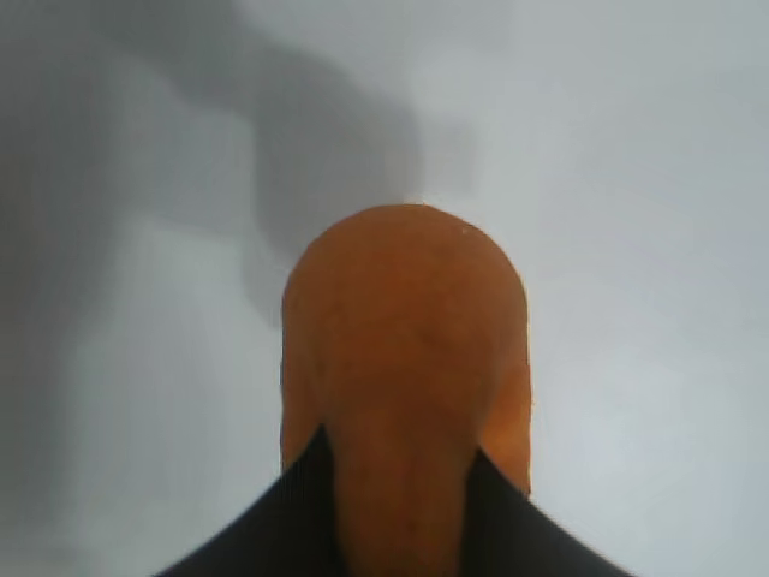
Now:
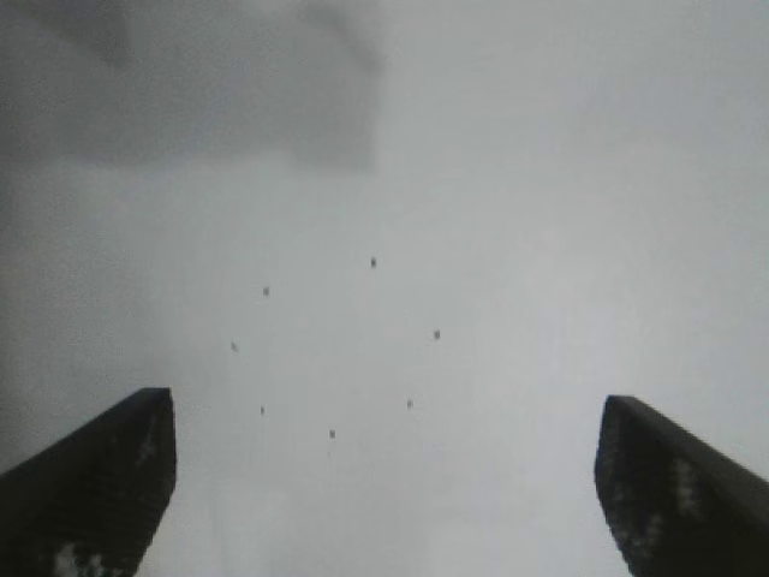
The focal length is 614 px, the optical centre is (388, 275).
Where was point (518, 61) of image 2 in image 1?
[656, 21]
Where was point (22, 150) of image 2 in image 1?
[76, 91]
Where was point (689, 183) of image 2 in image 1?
out of view
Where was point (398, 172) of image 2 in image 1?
[498, 144]
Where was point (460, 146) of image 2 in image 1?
[576, 117]
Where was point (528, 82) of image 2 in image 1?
[666, 46]
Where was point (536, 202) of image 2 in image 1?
[664, 191]
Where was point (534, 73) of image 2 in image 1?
[674, 36]
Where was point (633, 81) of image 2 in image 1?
out of view
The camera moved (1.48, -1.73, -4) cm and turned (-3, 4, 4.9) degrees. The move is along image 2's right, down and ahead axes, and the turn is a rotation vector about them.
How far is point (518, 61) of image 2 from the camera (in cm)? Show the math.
Same point in image 1: (656, 21)
Lens distortion: small
With the camera's turn undone = (656, 21) rotated by (3, -4, -4.9) degrees = (588, -30)
Shift in y = -30 - 61 = -91 px
Pixels from centre = -30 - 275 = -305 px
Depth = (focal length * move down - pixels from centre * move ahead) / shift = (614 * (-1.73) - (-305) * (-4)) / (-91) = (-1062.22 - 1220) / (-91) = -2282.22 / (-91) = 25.1 cm
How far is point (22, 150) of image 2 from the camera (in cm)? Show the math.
Same point in image 1: (76, 91)
Lens distortion: small
With the camera's turn undone = (76, 91) rotated by (3, -4, -4.9) degrees = (-3, 78)
Shift in y = 78 - 150 = -72 px
Pixels from centre = 78 - 275 = -197 px
Depth = (focal length * move down - pixels from centre * move ahead) / shift = (614 * (-1.73) - (-197) * (-4)) / (-72) = (-1062.22 - 788) / (-72) = -1850.22 / (-72) = 25.7 cm
